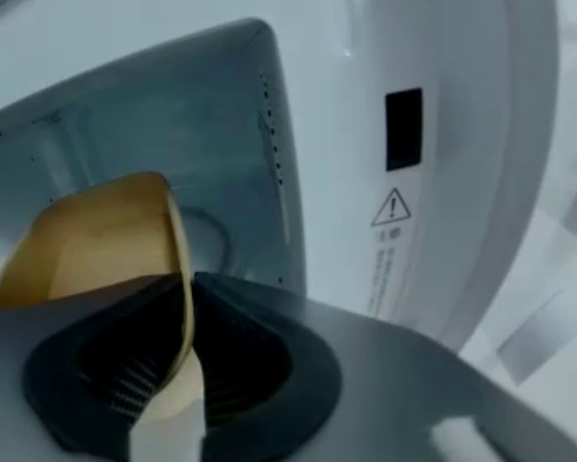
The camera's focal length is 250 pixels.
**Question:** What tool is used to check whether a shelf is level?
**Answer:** A spirit level

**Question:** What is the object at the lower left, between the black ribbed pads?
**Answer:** It is a tan, scoop-like container with a pale handle.

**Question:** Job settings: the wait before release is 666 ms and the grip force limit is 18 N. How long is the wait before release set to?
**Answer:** The wait before release is set to 666 ms.

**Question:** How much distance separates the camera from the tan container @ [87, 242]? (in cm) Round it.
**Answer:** 15

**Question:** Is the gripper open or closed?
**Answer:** Closed

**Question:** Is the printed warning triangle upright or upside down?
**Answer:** Upright

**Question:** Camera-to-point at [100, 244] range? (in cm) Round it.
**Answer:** 15

